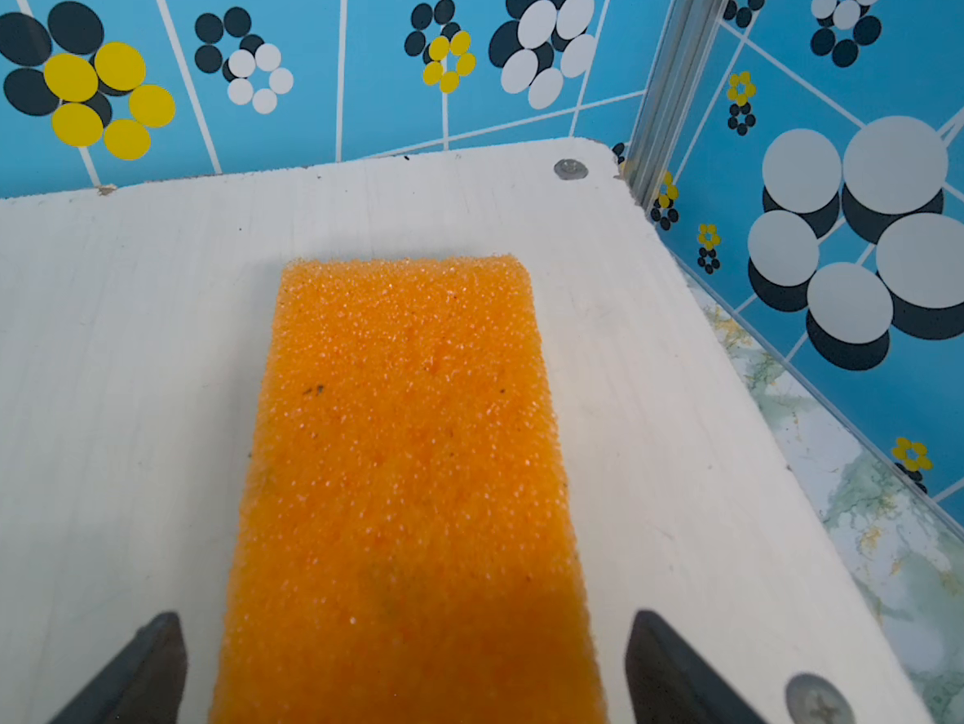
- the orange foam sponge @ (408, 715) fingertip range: 0.4in.
